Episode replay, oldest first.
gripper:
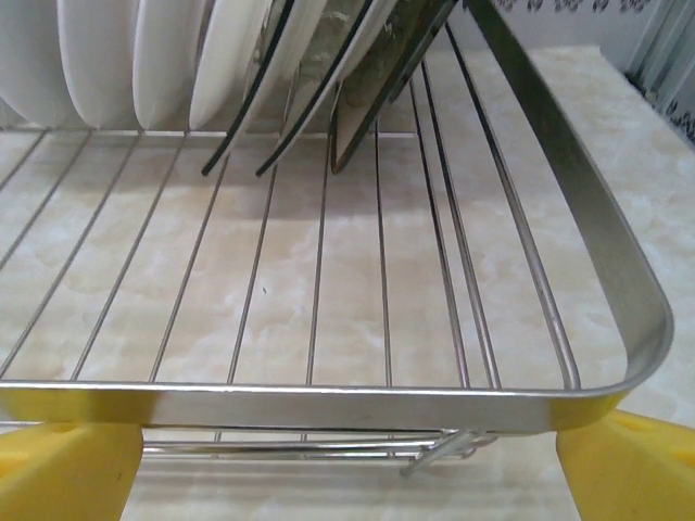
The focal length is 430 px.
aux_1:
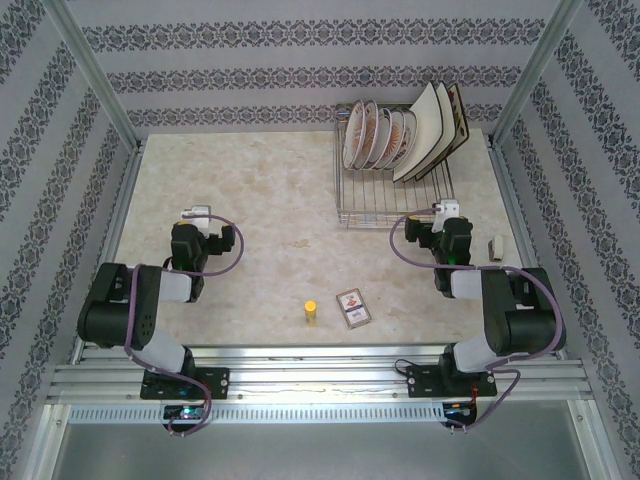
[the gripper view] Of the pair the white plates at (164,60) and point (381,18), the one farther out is the white plates at (164,60).
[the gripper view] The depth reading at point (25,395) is 7.2 centimetres.
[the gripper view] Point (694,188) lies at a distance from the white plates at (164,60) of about 32.9 centimetres.
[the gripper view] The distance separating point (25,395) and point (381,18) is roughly 16.6 centimetres.
